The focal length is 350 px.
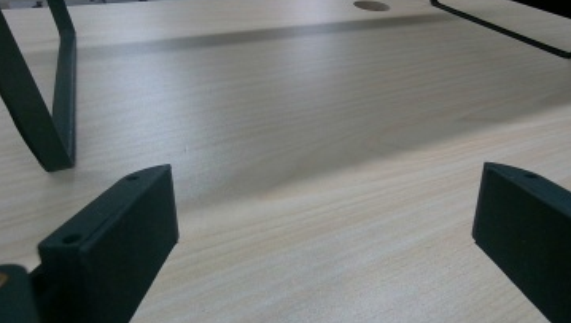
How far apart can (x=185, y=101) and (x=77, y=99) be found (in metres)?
0.087

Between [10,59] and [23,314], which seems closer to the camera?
[23,314]

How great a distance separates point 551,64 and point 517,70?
5.9 cm

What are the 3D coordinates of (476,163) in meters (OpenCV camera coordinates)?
(0.135, 0.001, 0.238)

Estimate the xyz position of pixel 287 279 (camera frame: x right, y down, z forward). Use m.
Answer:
(0.001, 0.055, 0.162)

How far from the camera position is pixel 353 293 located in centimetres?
15.8

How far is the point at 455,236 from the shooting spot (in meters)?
0.186

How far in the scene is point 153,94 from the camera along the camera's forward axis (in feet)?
0.967

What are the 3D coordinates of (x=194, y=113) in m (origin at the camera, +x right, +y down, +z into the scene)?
(-0.071, -0.038, 0.273)

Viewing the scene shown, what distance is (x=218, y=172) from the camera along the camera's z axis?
0.219 m

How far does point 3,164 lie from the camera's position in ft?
0.717

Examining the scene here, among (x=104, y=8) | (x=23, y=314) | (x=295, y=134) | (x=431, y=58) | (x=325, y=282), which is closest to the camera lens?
(x=23, y=314)

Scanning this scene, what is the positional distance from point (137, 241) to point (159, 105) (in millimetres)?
225

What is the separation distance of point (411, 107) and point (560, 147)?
117mm

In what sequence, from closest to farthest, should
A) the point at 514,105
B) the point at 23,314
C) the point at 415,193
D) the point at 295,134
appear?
1. the point at 23,314
2. the point at 415,193
3. the point at 295,134
4. the point at 514,105

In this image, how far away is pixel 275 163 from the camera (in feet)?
0.752

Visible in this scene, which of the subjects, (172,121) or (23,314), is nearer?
(23,314)

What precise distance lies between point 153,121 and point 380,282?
0.641 ft

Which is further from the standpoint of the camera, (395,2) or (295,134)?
(395,2)

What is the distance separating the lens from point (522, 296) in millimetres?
159

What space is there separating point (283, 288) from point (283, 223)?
39 mm

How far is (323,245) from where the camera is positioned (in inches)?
7.02

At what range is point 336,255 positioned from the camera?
17.4 cm
